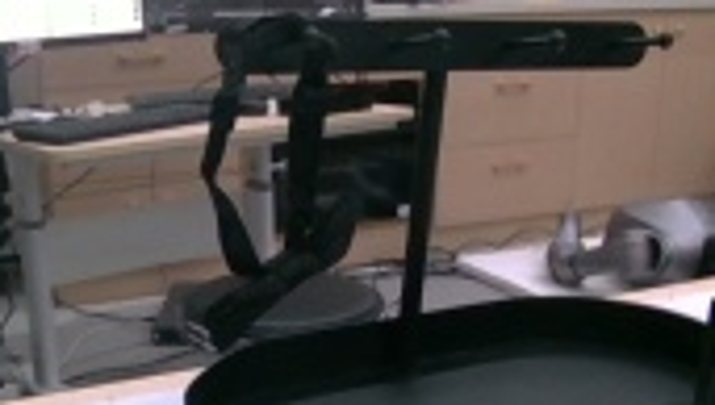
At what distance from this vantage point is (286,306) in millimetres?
1341

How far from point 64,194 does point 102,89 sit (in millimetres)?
314

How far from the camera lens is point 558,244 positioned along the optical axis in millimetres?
2886

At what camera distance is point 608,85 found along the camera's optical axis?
11.211ft

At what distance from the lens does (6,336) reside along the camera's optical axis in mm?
2297

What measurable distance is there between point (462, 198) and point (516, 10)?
638mm

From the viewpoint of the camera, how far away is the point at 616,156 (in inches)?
137.45

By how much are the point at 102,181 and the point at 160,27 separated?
0.75 meters

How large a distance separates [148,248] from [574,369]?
1624 millimetres

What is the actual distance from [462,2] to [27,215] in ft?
6.10

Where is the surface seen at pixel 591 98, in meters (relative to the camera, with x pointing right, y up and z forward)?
(0.809, 0.357, 3.394)

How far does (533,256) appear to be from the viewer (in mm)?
3131

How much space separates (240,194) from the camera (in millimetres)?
2148

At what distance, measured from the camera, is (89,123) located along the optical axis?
5.283 ft

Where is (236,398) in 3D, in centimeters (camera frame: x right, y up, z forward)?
(-6.4, -10.3, 46.5)

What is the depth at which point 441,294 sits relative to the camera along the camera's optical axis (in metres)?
2.81

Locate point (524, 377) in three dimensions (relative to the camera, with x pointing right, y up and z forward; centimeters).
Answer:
(9.2, -9.9, 51.8)
